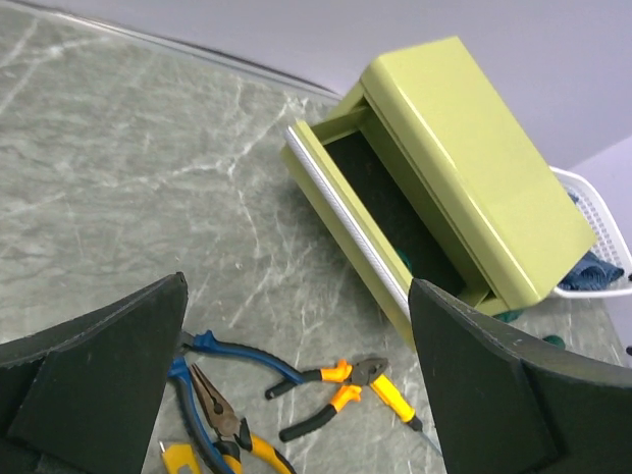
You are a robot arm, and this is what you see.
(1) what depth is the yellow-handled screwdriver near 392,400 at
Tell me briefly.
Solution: Close to 43.4 cm.
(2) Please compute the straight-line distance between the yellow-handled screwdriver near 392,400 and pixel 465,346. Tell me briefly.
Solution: Estimated: 37.3 cm.
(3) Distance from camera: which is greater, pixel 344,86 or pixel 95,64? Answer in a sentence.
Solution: Pixel 344,86 is the more distant one.
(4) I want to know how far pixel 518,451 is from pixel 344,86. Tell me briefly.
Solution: About 63.9 cm apart.
